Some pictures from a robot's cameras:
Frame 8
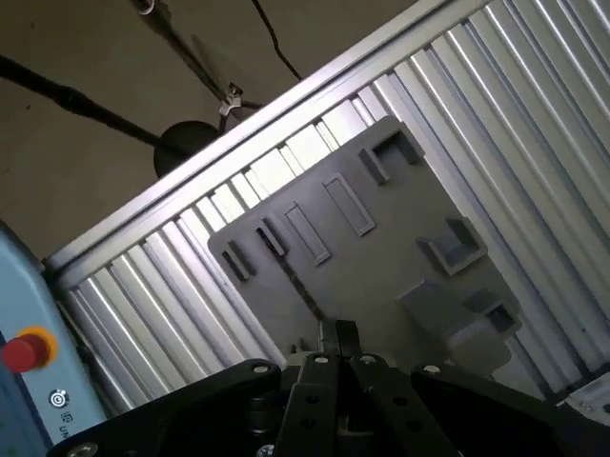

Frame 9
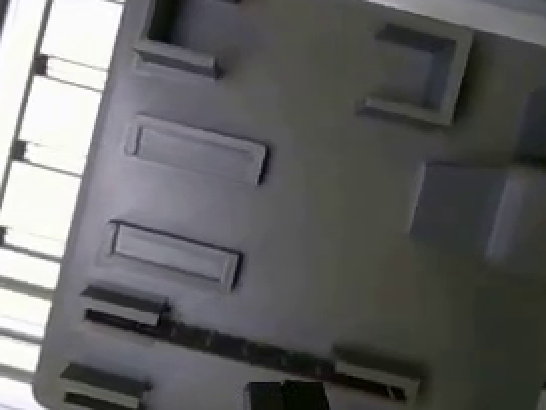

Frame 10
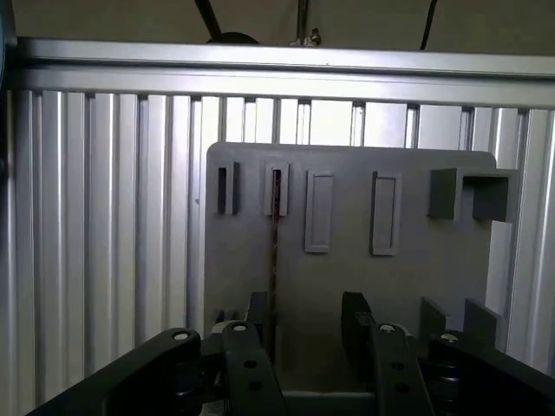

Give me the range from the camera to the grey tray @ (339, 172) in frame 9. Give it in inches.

approx. 13.4 inches

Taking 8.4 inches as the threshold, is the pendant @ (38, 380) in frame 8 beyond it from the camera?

yes

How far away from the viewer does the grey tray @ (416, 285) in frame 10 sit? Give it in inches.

approx. 9.7 inches

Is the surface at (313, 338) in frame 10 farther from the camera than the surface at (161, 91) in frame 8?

no

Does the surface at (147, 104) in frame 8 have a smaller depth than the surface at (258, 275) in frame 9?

no

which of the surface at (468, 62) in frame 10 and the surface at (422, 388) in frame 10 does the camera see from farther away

the surface at (468, 62) in frame 10

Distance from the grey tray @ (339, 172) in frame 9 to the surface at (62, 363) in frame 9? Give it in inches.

approx. 5.8 inches

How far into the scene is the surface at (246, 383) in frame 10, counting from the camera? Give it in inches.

approx. 3.2 inches

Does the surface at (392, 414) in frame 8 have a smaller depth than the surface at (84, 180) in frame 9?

yes

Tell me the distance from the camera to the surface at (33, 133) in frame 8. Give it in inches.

approx. 44.6 inches

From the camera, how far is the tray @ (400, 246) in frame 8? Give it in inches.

approx. 13.3 inches

